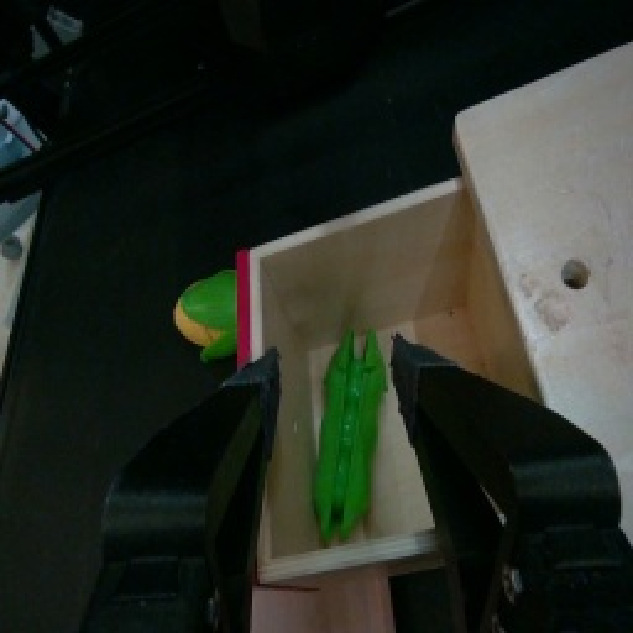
Find the distance between pixel (x=48, y=122) and the camera.
[A] 93 centimetres [B] 29 centimetres [C] 167 centimetres [D] 51 centimetres
[D]

How far is pixel (x=236, y=28) from where the picture was taken?
[A] 20 centimetres [B] 38 centimetres
[B]

closest to cam between pixel (x=127, y=317) and pixel (x=206, y=92)?
[A] pixel (x=127, y=317) [B] pixel (x=206, y=92)
[A]

At what distance from the camera does pixel (x=611, y=40) appear?
[A] 30 centimetres [B] 13 centimetres [C] 20 centimetres
[A]

How far into the scene is pixel (x=317, y=562), counting from the camera?
[A] 3 centimetres [B] 2 centimetres [C] 14 centimetres [D] 7 centimetres
[C]

How far back from the lens is pixel (x=201, y=184)?
[A] 38 centimetres [B] 76 centimetres
[A]

From pixel (x=201, y=184), how far is pixel (x=317, y=562)?
[A] 52 centimetres [B] 31 centimetres [C] 19 centimetres [D] 11 centimetres
[B]

